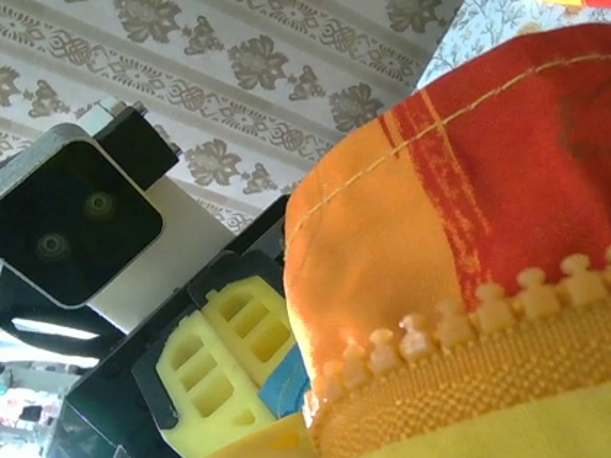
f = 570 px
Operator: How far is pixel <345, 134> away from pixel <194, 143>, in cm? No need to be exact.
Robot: About 19 centimeters
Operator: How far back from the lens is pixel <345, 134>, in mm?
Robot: About 740 millimeters
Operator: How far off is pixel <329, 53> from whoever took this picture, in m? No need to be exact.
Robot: About 0.68 meters
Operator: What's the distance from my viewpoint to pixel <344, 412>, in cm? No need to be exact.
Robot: About 6 centimeters
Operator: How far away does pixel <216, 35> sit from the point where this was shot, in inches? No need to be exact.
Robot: About 26 inches
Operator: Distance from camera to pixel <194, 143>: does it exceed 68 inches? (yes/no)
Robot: No
